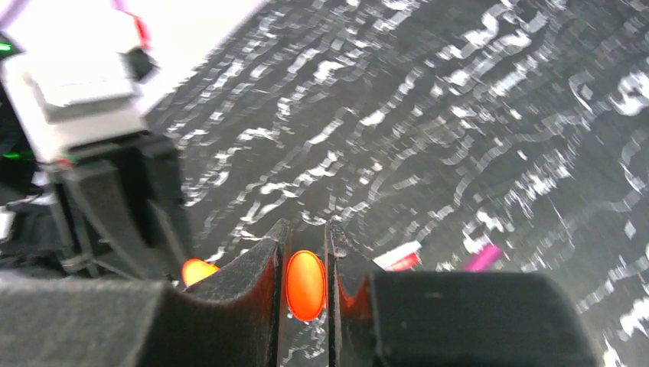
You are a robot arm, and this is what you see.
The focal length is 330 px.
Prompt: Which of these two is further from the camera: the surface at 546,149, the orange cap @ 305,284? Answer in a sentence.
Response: Comparing the orange cap @ 305,284 and the surface at 546,149, the more distant object is the surface at 546,149.

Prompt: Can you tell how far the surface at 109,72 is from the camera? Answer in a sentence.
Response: From the viewpoint of this photo, the surface at 109,72 is 0.166 metres away.

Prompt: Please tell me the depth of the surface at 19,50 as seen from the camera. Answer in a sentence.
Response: The camera is separated from the surface at 19,50 by 0.201 metres.

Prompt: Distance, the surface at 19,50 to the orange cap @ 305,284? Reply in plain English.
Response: Straight-line distance, the surface at 19,50 to the orange cap @ 305,284: 0.229 metres.

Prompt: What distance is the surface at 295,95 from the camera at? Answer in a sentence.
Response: The surface at 295,95 has a depth from the camera of 0.490 metres.

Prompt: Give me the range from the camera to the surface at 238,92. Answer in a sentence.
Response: In camera coordinates, the surface at 238,92 has a depth of 0.549 metres.

